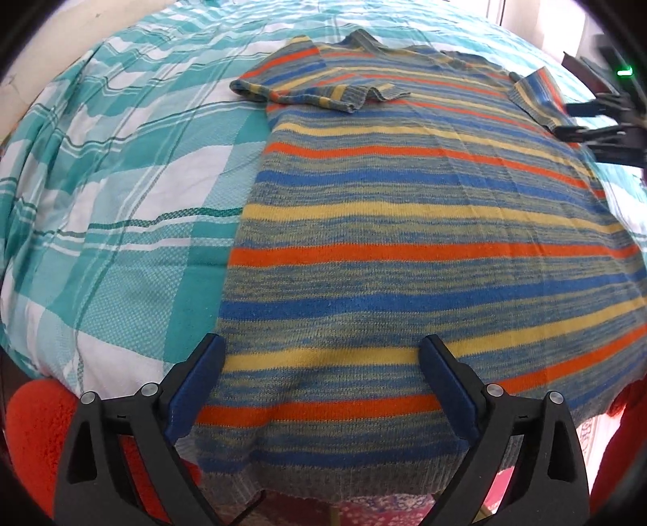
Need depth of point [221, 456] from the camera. 8.2 cm.
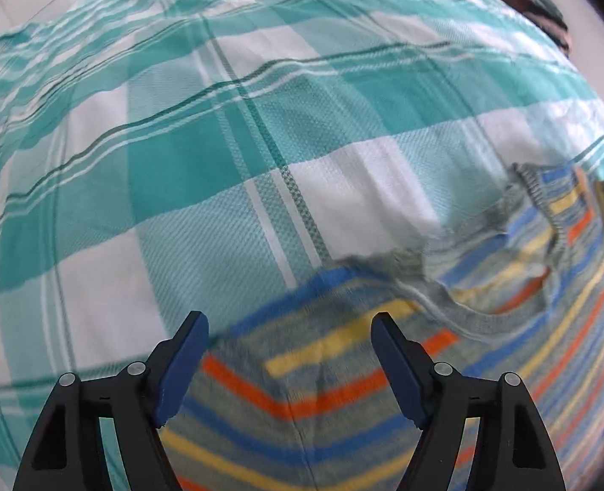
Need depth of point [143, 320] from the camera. 11.8 cm.
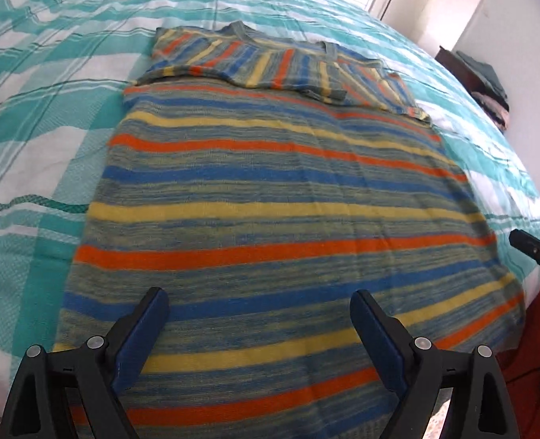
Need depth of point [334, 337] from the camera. 11.0 cm.
